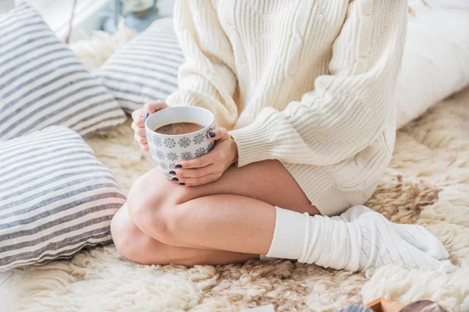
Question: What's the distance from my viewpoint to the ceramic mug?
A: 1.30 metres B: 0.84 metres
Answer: A

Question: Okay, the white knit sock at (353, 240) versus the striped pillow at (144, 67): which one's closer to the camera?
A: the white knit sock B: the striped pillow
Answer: A

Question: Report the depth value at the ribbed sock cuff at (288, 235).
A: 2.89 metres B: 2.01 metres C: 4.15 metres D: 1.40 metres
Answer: D

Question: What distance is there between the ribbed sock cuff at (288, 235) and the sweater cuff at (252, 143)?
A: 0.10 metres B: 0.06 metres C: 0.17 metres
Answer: C

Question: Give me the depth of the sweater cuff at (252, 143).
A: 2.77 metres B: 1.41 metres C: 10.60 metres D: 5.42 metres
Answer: B

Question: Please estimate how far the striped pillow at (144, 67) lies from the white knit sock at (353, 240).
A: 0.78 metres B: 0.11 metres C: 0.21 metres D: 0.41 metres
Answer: A

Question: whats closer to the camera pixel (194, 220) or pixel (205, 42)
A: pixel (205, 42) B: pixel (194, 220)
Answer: B

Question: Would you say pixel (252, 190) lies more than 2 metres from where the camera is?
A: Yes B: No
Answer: B

